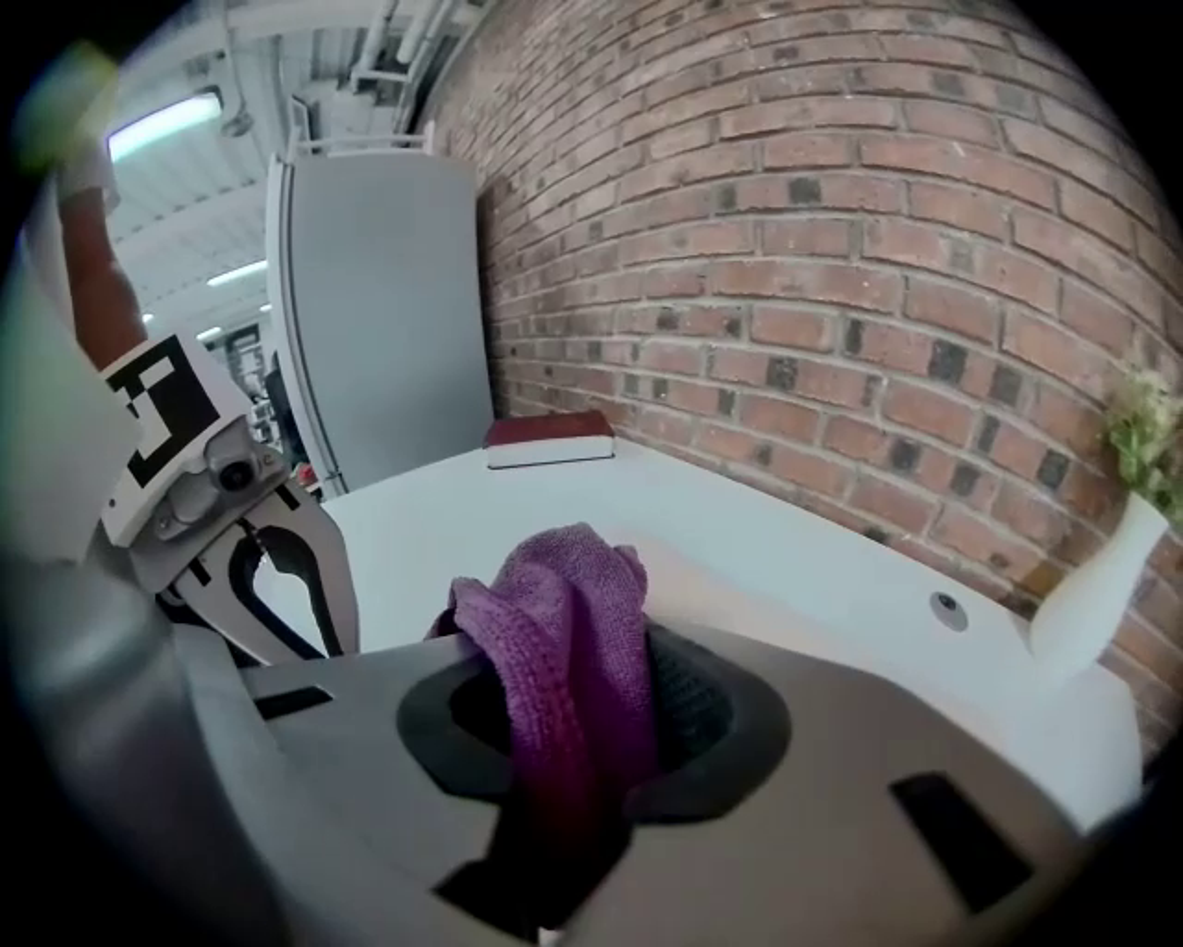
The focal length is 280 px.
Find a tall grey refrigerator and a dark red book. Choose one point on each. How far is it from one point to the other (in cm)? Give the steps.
Tall grey refrigerator: pixel (403, 409), depth ≈ 69.2 cm
Dark red book: pixel (544, 439), depth ≈ 46.3 cm
Difference across the image ≈ 47.4 cm
Depth difference = 69.2 - 46.3 = 22.9 cm
Distance = √(difference across the image² + depth difference²) = √(47.4² + 22.9²) = 52.6 cm
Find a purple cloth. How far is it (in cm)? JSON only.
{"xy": [557, 622], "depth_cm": 8.1}
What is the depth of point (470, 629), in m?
0.075
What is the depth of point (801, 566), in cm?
25.3
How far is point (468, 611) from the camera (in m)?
0.079
